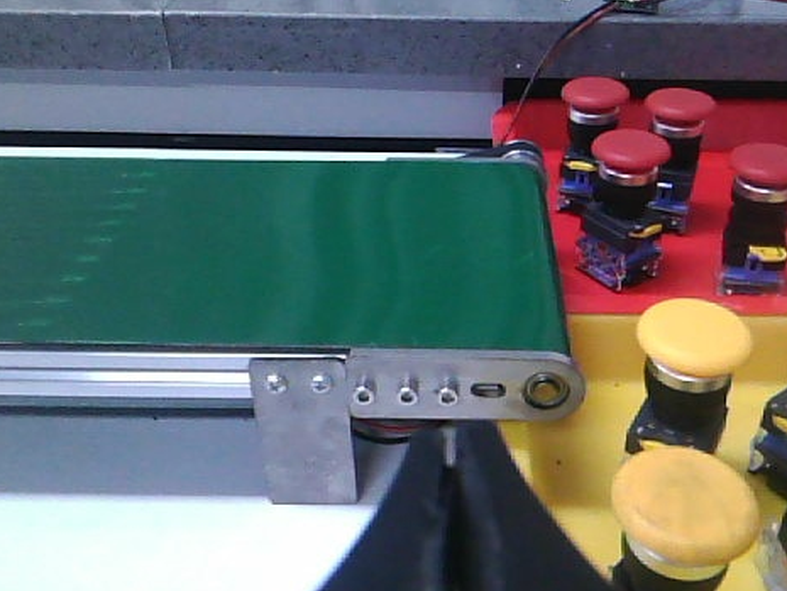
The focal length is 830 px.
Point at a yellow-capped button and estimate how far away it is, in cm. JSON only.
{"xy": [694, 337], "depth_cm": 28.1}
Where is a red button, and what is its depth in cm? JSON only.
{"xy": [769, 165], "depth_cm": 39.4}
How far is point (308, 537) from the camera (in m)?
0.305
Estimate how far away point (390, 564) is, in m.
0.078
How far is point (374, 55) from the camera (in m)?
0.548
